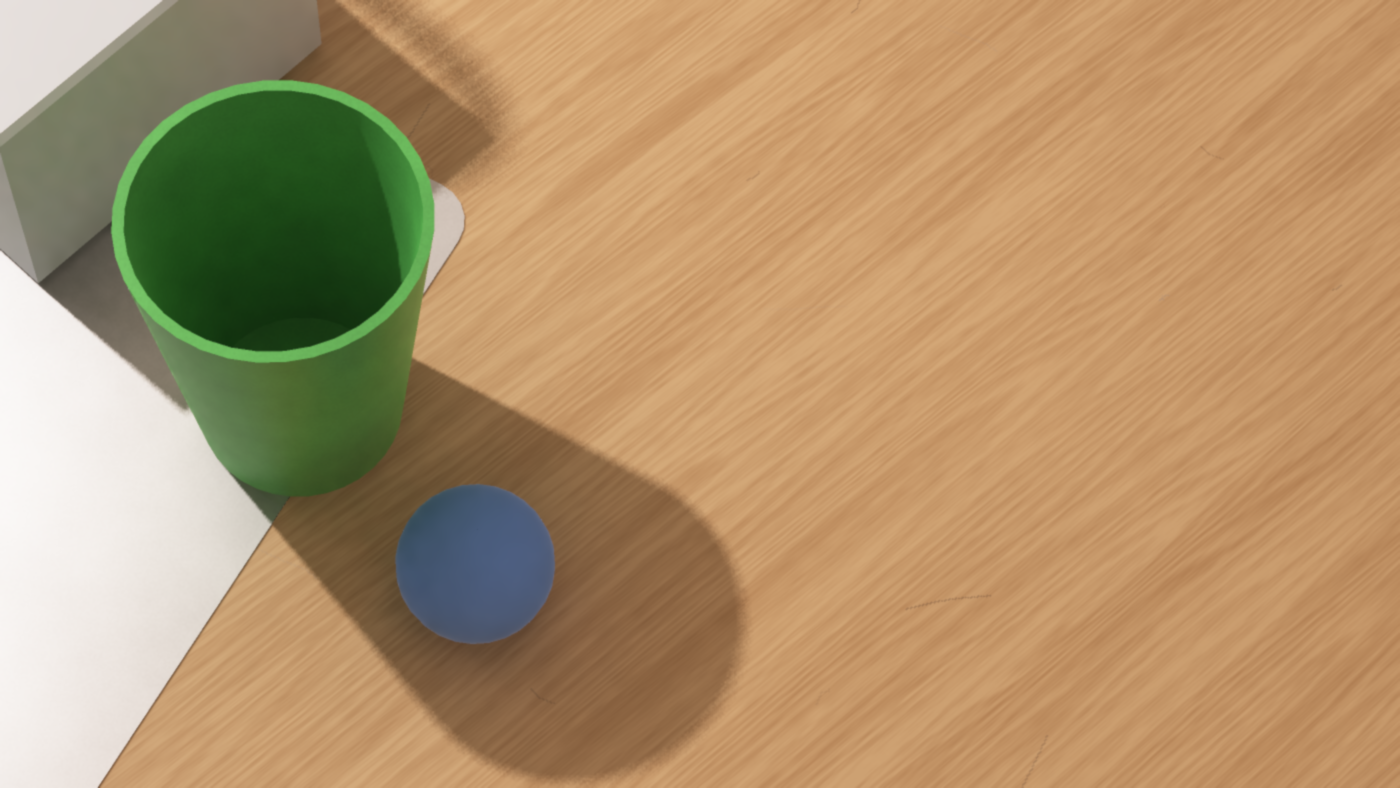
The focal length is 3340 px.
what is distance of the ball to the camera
Roughly 87.7 cm from the viewpoint.
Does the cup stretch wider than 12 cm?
no
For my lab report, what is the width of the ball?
Probably around 4.2 cm.
